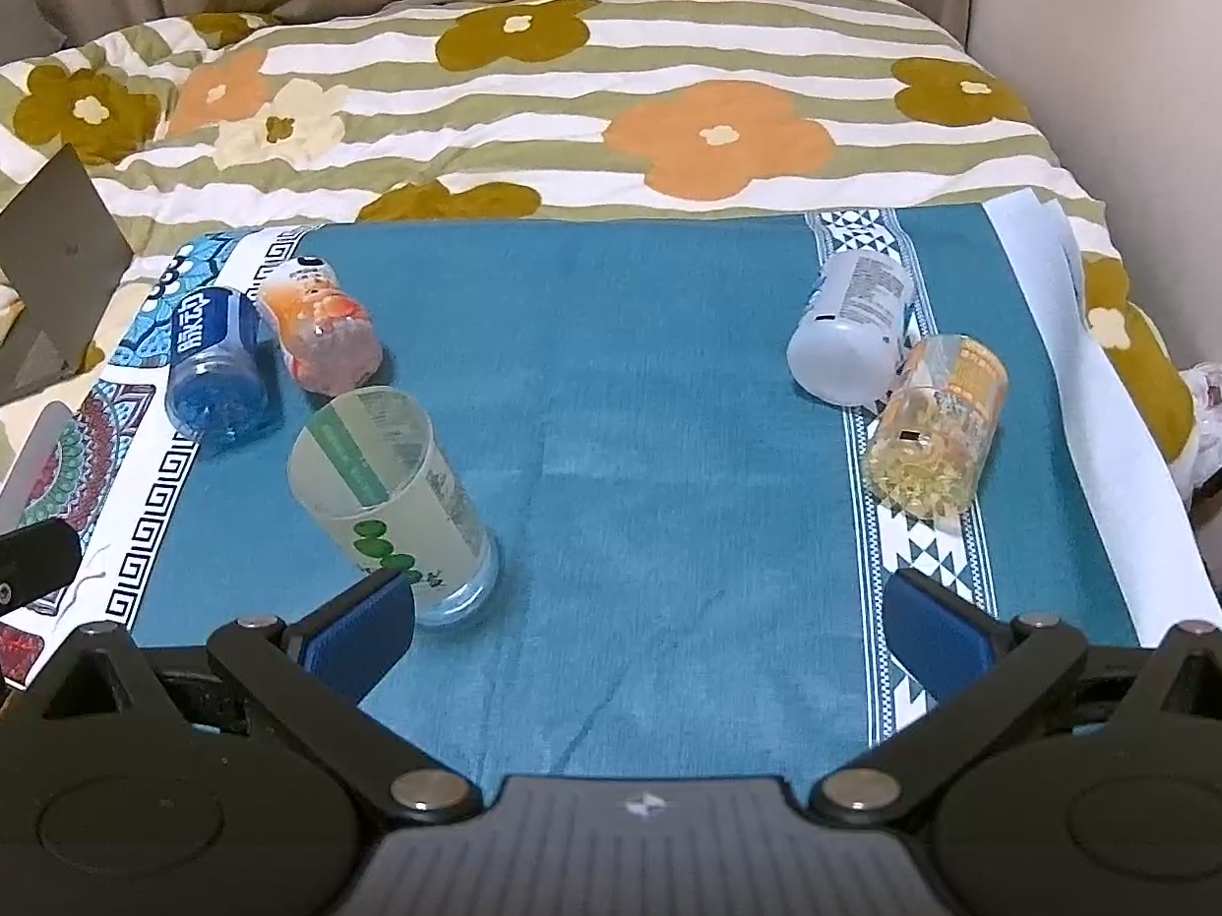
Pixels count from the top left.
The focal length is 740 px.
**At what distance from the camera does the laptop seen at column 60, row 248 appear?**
69.5 centimetres

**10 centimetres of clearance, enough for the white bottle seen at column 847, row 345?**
yes

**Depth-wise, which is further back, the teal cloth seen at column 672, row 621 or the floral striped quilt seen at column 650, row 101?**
the floral striped quilt

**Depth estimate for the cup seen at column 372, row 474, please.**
32.2 centimetres

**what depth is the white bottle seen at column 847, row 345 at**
36.9 centimetres

